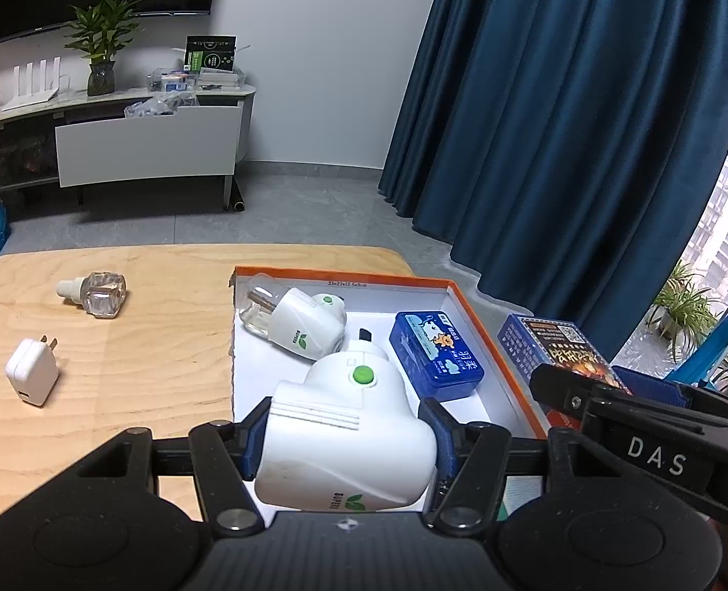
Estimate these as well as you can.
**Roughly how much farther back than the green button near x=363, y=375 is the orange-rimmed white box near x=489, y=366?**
about 7.8 inches

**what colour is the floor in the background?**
Grey

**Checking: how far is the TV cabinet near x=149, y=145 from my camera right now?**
about 37.5 inches

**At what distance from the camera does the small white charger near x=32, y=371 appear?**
about 7.8 inches

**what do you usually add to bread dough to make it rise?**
Yeast

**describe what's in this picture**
A black gripper holds a white plug-in device over an open box on a wooden table, with other small items around and a room with a long curtain behind.

